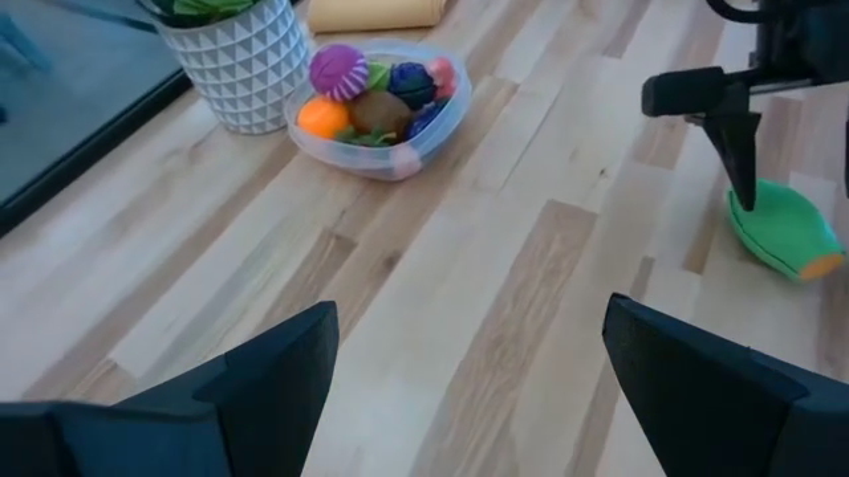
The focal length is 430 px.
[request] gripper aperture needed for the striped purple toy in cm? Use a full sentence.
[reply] The striped purple toy is approximately 5.5 centimeters in width.
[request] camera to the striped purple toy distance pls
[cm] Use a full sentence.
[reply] From where the picture was taken, the striped purple toy is about 39.7 centimeters away.
